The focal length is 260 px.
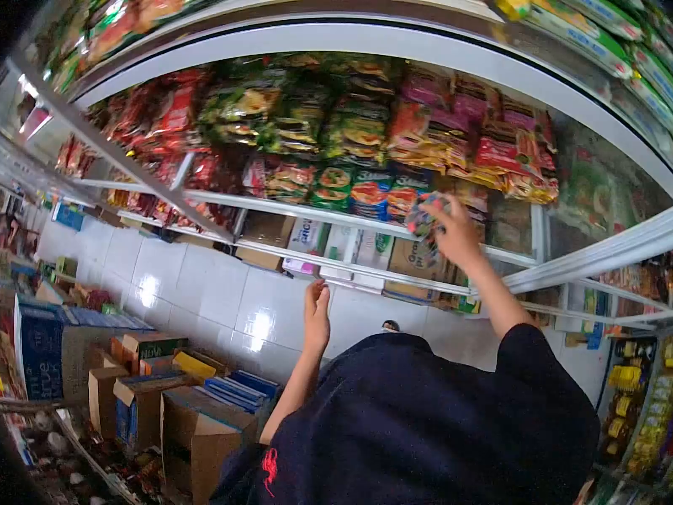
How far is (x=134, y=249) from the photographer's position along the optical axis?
1.472m

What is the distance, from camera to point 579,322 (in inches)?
33.48

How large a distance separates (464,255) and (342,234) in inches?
25.92

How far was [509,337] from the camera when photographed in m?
0.304

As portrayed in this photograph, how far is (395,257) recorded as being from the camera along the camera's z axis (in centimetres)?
98.3

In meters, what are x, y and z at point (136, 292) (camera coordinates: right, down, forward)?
(-1.382, 0.267, 1.368)

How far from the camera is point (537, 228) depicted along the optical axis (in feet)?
1.424

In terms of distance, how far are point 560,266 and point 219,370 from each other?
1297 mm

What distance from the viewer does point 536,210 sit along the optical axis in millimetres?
442

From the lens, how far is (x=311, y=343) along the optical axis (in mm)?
392

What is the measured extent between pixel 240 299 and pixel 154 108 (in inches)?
43.36

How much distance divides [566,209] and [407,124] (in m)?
0.384

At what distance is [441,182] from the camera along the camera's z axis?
0.760 m

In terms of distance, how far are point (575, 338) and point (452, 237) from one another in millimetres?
1505

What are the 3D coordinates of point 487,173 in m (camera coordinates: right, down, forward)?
(0.299, -0.159, 0.437)

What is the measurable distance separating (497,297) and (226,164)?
0.878m

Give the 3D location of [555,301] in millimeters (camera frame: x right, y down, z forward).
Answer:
(989, 222, 849)

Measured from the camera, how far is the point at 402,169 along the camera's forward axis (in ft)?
2.209
